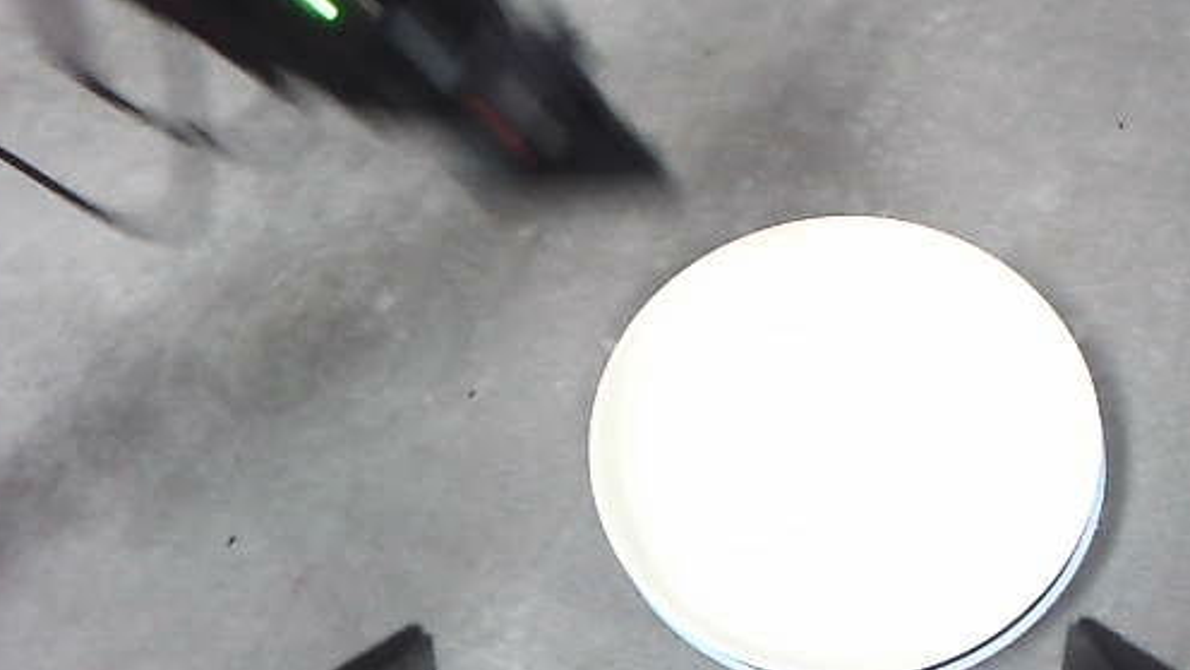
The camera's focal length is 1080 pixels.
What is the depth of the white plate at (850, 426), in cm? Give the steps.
Physical size ≈ 20.8 cm
Edges: (591, 453), (1102, 453)
Apparent size = 1102 − 591 = 511 px
Distance from the camera = focal length × physical size / apparent size = 1080 × 20.8 / 511 = 44.0 cm
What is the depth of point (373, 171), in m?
0.590
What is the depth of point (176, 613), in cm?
46.9
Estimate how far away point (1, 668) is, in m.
0.468
